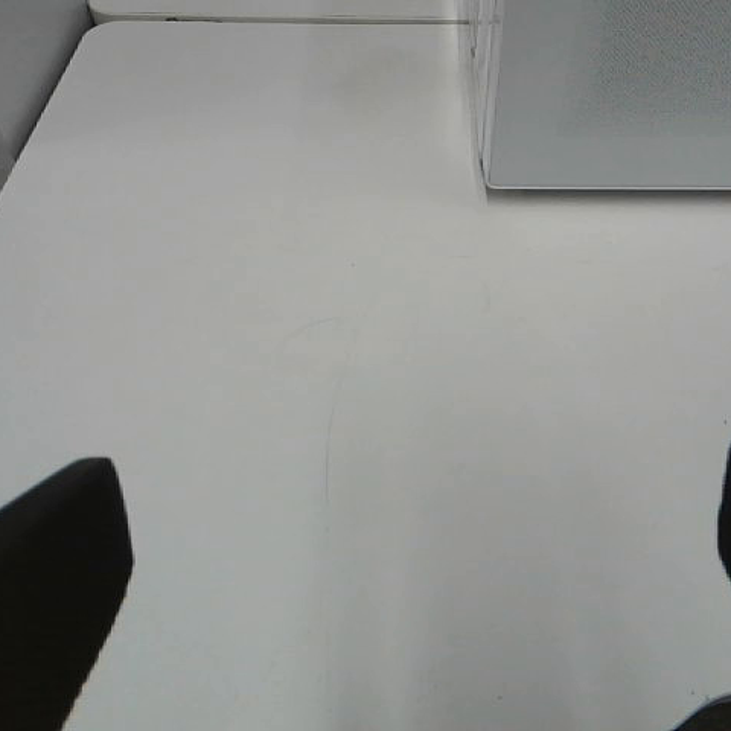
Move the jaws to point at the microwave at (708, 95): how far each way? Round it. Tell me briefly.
Approximately 19 cm right and 4 cm up.
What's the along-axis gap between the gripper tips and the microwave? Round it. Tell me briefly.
Still 40 cm.
